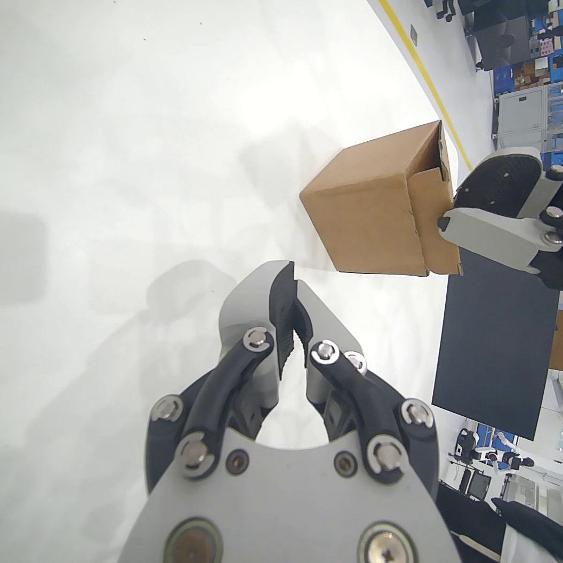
Not the length, the width: how wide is the carton?
(1) 148 millimeters (2) 62 millimeters (3) 95 millimeters
Answer: (3)
What is the distance between the camera and the carton?
(1) 168 millimeters (2) 77 millimeters
Answer: (1)
